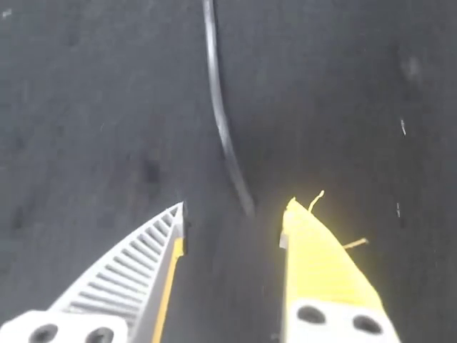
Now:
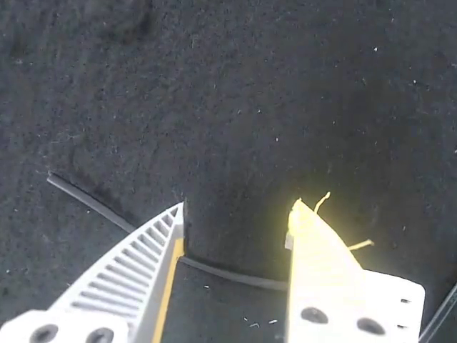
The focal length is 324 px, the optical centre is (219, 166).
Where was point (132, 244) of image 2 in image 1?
on the gripper
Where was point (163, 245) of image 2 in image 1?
on the gripper
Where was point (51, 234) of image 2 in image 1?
out of view
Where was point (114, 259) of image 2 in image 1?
on the gripper
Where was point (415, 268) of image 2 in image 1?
out of view
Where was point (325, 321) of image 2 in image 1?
on the gripper
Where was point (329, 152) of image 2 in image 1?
hidden
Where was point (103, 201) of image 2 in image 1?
out of view
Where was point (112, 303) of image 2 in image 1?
on the gripper
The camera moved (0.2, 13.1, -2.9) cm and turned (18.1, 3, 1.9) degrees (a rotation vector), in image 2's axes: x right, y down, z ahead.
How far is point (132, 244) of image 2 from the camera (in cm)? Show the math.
Same point in image 1: it moves with the camera, so can't triangulate
Depth ≈ 10.3 cm
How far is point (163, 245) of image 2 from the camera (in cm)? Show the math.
Same point in image 1: it moves with the camera, so can't triangulate
Depth ≈ 10.6 cm
